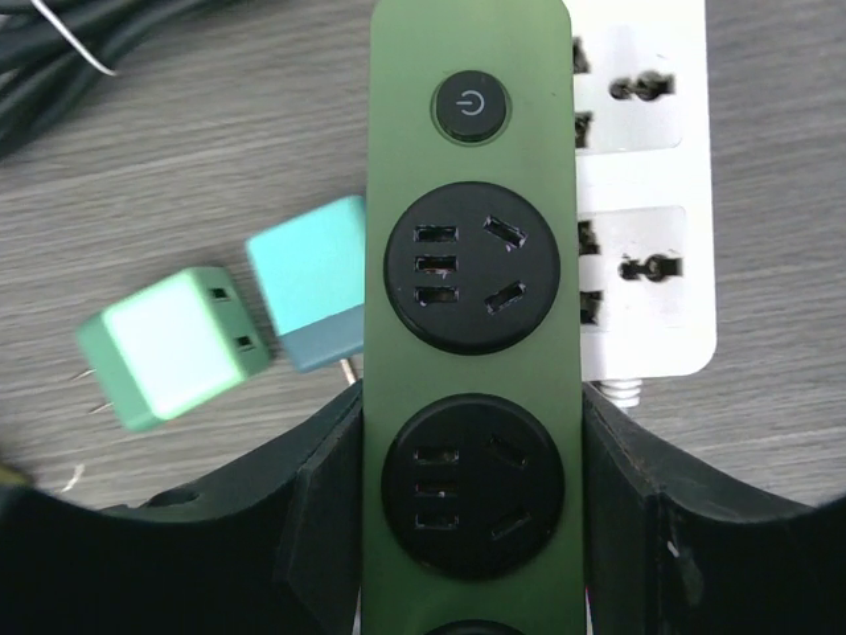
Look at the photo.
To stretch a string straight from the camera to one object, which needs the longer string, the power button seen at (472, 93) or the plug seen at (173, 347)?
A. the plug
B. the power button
A

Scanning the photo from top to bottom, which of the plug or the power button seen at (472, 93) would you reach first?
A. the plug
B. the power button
B

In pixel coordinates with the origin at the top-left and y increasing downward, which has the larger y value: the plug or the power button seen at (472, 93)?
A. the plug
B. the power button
A

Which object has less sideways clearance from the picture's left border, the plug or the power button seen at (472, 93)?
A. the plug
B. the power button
A

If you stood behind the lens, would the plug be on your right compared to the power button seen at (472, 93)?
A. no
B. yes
A

